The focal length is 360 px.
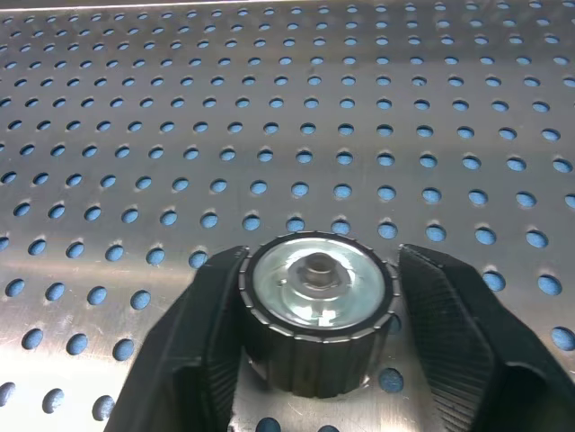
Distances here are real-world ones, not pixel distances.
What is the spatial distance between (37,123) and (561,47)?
264 millimetres

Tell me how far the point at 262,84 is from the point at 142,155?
69 millimetres

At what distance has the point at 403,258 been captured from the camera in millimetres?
105

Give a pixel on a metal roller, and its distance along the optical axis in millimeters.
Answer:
(314, 289), 82 millimeters

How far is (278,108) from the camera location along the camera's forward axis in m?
0.17

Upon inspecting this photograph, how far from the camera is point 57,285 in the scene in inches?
4.73

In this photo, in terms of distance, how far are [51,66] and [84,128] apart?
0.07 meters

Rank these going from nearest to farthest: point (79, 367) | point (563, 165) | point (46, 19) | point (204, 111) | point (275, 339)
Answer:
point (275, 339) < point (79, 367) < point (563, 165) < point (204, 111) < point (46, 19)

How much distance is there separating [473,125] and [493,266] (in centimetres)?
6.6

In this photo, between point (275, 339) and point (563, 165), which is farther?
point (563, 165)

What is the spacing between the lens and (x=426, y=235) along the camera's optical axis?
122 mm

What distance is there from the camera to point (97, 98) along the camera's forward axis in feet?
0.59

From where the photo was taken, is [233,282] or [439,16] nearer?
[233,282]

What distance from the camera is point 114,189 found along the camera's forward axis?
144 mm

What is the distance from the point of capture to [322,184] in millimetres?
138

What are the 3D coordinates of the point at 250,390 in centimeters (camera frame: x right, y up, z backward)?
(-0.8, -4.8, -9.6)

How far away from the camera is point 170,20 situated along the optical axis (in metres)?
0.21

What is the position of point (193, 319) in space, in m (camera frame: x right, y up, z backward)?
(-0.017, -0.020, -0.069)
